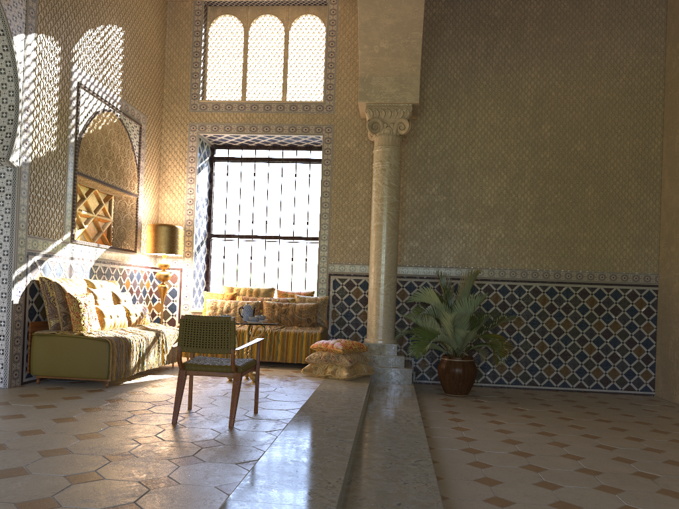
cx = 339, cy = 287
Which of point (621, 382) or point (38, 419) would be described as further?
point (621, 382)

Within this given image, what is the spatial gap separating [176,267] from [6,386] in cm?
539

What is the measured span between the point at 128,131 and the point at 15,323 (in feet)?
16.1

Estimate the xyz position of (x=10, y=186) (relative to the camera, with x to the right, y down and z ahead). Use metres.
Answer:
(-4.62, -1.41, 8.24)

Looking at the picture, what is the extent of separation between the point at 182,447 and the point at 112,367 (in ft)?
11.4

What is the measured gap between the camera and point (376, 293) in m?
11.9

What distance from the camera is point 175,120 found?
43.3 ft

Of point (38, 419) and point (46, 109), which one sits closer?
point (38, 419)

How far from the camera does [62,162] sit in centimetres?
936

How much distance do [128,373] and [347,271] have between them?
17.6ft

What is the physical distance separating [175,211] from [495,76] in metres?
7.60

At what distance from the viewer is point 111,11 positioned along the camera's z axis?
35.4ft

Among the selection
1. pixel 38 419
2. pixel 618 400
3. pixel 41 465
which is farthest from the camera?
pixel 618 400

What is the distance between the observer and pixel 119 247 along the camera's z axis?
1180 centimetres

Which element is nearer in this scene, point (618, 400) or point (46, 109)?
point (46, 109)

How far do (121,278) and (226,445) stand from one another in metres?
6.91

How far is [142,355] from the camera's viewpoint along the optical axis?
9.45 metres

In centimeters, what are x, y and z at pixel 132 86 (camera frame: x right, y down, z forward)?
(-413, -401, 1173)

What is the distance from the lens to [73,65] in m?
9.59

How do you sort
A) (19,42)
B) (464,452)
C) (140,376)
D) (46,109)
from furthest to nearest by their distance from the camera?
(140,376)
(46,109)
(19,42)
(464,452)

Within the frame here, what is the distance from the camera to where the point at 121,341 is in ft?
28.7

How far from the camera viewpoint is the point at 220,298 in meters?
12.6

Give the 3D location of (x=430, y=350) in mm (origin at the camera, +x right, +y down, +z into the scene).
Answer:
(1947, 1356, 12631)
